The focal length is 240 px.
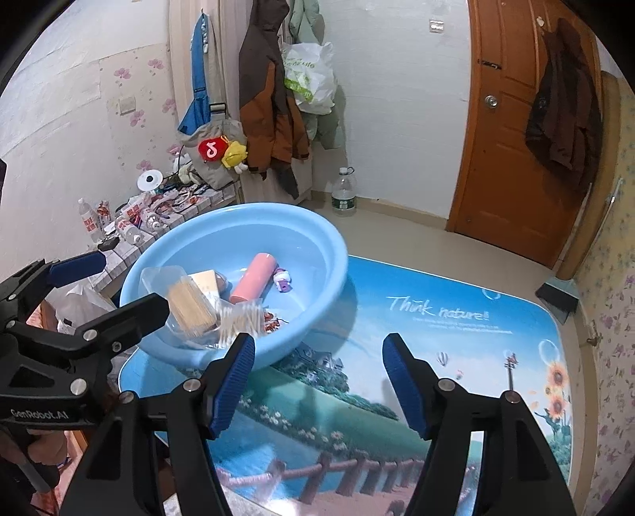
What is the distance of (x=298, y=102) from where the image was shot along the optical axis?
2.890 ft

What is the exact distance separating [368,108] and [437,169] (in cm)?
55.4

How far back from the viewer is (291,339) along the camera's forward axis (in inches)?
6.61

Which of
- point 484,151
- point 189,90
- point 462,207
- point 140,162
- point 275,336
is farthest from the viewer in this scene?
point 462,207

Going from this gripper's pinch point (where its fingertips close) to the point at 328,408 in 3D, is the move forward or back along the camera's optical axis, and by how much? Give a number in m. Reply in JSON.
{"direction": "forward", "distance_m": 0.081}

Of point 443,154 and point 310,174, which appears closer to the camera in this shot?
point 443,154

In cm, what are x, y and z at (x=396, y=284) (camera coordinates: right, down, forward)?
(11.3, 1.7, 33.9)

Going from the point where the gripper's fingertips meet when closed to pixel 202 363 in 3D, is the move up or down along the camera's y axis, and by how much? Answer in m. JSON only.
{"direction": "down", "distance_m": 0.027}

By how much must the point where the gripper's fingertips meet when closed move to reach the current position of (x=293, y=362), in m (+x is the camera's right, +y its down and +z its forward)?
(-0.028, 0.061, 0.123)

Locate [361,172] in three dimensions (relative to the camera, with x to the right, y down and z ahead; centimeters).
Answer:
(28.7, -66.4, 149.4)

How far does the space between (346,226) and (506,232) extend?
1076mm

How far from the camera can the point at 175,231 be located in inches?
11.75

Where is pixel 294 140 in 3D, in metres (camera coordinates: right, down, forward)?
(-0.111, -0.613, 1.006)

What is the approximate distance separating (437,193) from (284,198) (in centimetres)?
96.1

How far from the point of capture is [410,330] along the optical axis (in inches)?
10.92

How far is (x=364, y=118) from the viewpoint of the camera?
1.246 metres

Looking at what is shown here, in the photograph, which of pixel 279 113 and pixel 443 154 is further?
pixel 443 154

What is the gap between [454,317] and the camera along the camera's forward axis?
0.288m

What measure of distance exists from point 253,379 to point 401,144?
146.5 cm

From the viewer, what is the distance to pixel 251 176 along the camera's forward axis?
1096 millimetres

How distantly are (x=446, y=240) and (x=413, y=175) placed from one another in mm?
453

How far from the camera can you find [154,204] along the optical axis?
2.749 feet

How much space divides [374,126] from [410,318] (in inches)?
53.79

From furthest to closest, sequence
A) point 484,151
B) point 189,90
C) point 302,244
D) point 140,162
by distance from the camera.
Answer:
point 484,151, point 140,162, point 189,90, point 302,244

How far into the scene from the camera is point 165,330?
20.2cm

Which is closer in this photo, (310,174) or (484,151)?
(484,151)

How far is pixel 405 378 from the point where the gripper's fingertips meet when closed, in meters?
0.056
